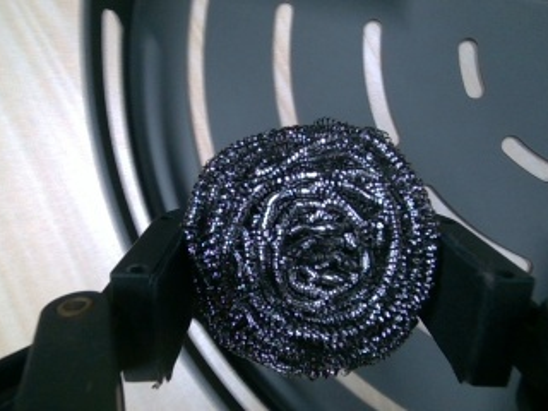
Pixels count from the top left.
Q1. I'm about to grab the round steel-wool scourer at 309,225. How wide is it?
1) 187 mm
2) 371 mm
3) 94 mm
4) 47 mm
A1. 4

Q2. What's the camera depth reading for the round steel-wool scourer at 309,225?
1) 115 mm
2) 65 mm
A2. 2

